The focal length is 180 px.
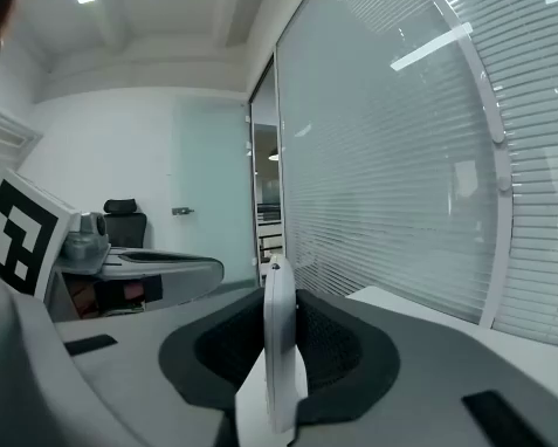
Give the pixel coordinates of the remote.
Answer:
(279,349)

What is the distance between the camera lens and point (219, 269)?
0.15 m

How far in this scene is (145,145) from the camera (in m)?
1.59

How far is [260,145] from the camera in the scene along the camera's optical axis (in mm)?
2078

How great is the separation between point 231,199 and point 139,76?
207.0 cm

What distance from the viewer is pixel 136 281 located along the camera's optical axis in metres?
0.09

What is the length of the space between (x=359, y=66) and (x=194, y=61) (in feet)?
8.23

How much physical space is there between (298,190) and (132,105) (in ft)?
7.33

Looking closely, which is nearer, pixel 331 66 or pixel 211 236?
pixel 331 66

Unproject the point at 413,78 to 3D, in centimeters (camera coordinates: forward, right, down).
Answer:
(32.6, 38.2, -39.7)

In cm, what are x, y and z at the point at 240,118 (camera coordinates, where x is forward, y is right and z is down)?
(195.2, -48.9, -129.6)

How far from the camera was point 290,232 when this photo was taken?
118.3 cm

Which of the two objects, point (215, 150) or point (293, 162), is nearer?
point (293, 162)

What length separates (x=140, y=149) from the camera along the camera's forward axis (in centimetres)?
158.3

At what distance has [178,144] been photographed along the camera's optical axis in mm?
1725

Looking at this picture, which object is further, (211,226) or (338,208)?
(211,226)

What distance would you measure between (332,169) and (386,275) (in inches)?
18.70

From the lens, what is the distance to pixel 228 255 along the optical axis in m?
2.09
